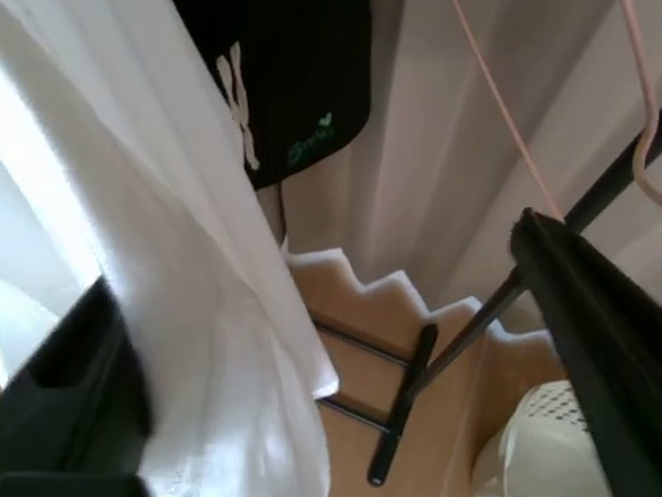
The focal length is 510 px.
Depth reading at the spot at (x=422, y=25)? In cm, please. Its depth is about 61.9 centimetres.
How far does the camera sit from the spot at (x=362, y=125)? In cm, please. Around 79.2 centimetres.
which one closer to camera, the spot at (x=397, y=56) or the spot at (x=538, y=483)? That's the spot at (x=397, y=56).
